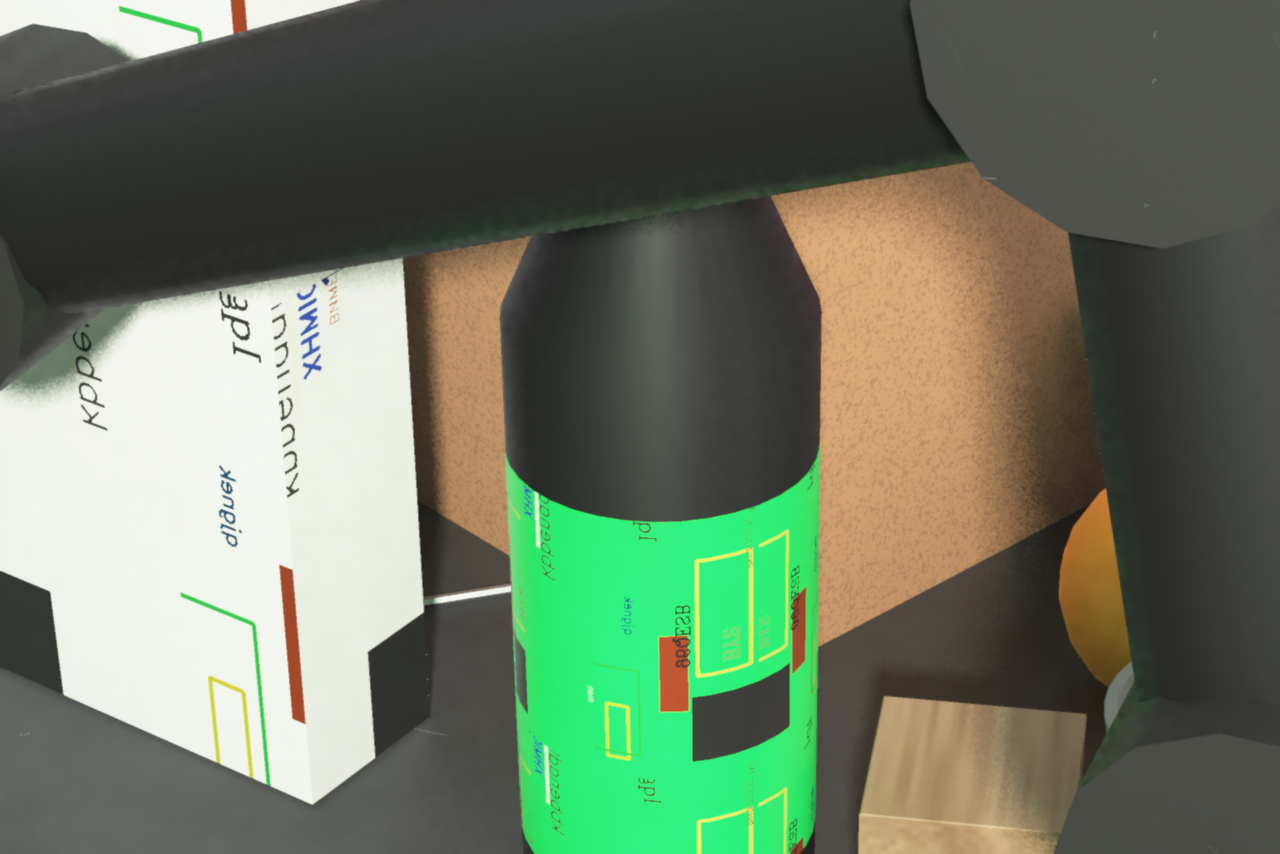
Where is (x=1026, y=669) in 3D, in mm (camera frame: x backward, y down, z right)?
(-931, 73, 116)

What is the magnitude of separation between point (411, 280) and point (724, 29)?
465 millimetres

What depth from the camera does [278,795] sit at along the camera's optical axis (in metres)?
0.881

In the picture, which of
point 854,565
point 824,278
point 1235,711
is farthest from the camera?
point 854,565

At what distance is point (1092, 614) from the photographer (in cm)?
88.2

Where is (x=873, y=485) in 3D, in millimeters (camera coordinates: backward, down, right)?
(-933, 18, 70)

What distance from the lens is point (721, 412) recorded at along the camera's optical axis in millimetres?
706

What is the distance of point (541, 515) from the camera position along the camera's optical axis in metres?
0.732

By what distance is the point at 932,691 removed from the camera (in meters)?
0.921

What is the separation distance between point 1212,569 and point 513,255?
0.453 m

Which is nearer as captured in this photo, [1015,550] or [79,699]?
[79,699]

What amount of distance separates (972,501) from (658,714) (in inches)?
9.91

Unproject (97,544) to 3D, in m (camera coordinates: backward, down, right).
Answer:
(-0.885, 0.033, -0.155)

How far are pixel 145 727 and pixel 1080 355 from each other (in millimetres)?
313

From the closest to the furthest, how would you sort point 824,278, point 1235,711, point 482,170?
point 1235,711
point 482,170
point 824,278

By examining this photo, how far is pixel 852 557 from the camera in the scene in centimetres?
93.9

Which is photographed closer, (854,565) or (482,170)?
(482,170)

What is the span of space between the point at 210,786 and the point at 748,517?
0.234m

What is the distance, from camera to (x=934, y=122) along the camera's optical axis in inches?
19.96

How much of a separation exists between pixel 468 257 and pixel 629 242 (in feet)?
0.854

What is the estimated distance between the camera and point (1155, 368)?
1.627ft

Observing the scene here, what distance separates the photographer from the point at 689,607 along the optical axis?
729 mm
